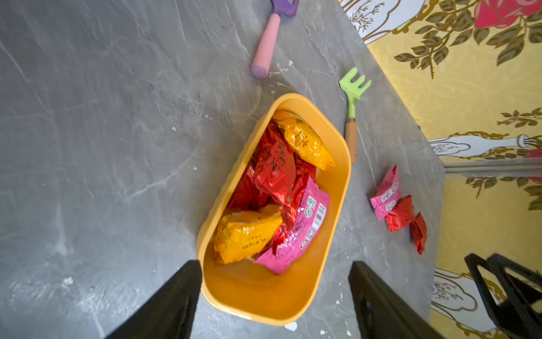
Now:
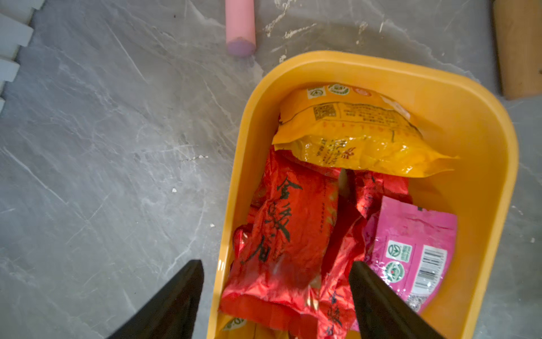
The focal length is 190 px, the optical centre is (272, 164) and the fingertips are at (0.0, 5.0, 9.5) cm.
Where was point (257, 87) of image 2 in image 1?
[280, 98]
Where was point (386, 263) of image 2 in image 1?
[306, 207]
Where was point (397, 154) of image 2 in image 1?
[320, 152]
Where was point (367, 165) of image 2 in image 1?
[308, 154]
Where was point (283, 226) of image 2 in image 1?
[282, 158]
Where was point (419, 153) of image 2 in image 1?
[326, 156]
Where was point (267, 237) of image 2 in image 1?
[277, 159]
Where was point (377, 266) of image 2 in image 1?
[302, 207]
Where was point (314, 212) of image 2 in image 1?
[291, 163]
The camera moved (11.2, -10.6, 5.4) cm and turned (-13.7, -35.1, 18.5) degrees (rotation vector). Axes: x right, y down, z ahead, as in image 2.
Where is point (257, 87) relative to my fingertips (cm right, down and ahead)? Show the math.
Same point in image 1: (280, 98)
Lens distortion: small
Without the rotation = (280, 98) rotated by (13.7, 35.1, -18.5) degrees = (384, -4)
Shift in x = 384 − 257 = 127 px
Pixels from centre = 384 − 272 = 112 px
Depth = (focal length × move right − pixels from centre × move ahead) ÷ shift = (190 × 11.2 − 112 × 5.4) ÷ 127 = (2128 − 604.8) ÷ 127 = 1523.2 ÷ 127 = 12.0 cm
Right of the camera ≈ -0.9 cm
Down from the camera ≈ -4.6 cm
From the fingertips = (right, down, depth) − fingertips = (-0.9, -4.6, 12.0) − (0.0, 5.0, 9.5) = (-0.9, -9.6, 2.5) cm
Between the fingers? no
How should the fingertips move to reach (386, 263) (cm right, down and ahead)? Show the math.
Same point in image 1: (306, 207)
Lens distortion: small
Without the rotation = (306, 207) rotated by (13.7, 35.1, -18.5) degrees = (470, 126)
Shift in y = 126 − 263 = -137 px
Pixels from centre = 126 − 164 = -38 px
Depth = (focal length × move down − pixels from centre × move ahead) ÷ shift = (190 × (-10.6) − (-38) × 5.4) ÷ (-137) = (-2014 − (-205.2)) ÷ (-137) = -1808.8 ÷ (-137) = 13.2 cm
Right of the camera ≈ 8.0 cm
Down from the camera ≈ 6.4 cm
From the fingertips = (right, down, depth) − fingertips = (8.0, 6.4, 13.2) − (0.0, 5.0, 9.5) = (8.0, 1.4, 3.7) cm
Between the fingers? no
